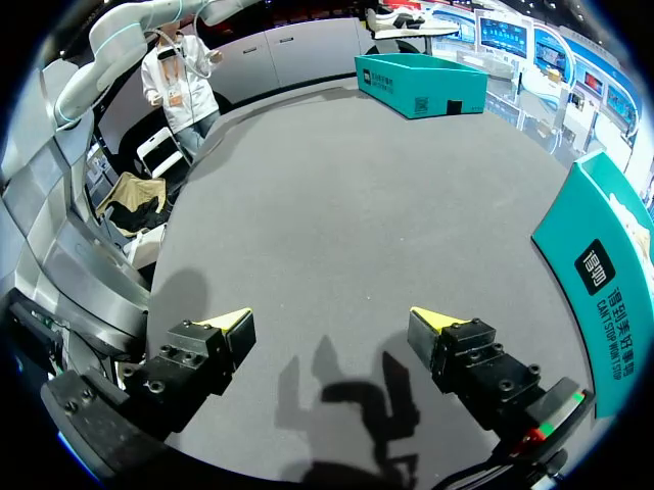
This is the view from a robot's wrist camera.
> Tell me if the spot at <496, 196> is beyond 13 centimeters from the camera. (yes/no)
Yes.
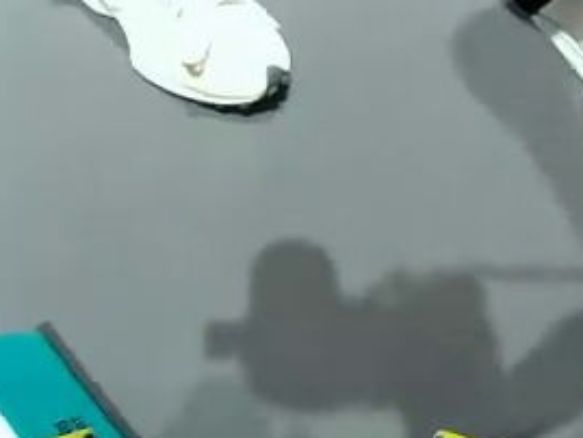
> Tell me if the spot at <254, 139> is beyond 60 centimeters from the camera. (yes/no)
No.
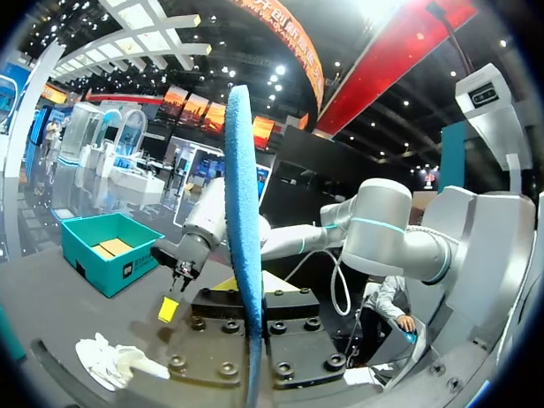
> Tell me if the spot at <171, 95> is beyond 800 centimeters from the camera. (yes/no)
No.
